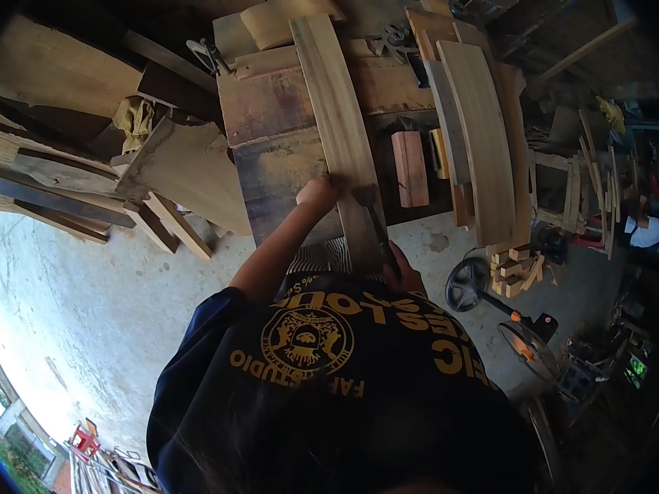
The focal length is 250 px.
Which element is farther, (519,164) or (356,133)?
(519,164)

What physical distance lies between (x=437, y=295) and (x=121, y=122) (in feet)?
6.437

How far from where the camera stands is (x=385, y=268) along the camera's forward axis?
510 millimetres

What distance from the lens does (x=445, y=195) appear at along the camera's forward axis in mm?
604

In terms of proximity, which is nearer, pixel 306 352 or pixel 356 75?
pixel 306 352

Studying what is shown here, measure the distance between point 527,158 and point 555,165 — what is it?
0.983 meters

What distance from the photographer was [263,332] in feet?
0.719

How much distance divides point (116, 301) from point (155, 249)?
1.946ft

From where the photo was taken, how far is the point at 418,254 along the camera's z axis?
1.480 m

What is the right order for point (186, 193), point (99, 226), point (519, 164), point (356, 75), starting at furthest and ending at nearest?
point (99, 226) → point (186, 193) → point (519, 164) → point (356, 75)

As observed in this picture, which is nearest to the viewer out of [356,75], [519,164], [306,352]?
[306,352]

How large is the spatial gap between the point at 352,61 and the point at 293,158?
0.282 m

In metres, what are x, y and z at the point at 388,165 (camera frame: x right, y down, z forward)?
(0.145, -0.199, 0.587)

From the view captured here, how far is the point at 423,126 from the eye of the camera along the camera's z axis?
22.40 inches

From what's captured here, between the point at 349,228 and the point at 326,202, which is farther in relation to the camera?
the point at 349,228

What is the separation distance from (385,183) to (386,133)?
0.414 feet

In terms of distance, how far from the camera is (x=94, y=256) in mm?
1192

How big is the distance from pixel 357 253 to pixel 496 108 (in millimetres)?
523

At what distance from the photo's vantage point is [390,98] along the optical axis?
52.7 centimetres

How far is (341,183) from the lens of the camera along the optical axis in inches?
21.68

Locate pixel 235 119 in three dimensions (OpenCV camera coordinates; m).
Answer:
(-0.215, -0.293, 0.499)

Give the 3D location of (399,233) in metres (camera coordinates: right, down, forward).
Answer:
(0.409, -0.076, 1.434)

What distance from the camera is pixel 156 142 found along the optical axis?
54.8cm
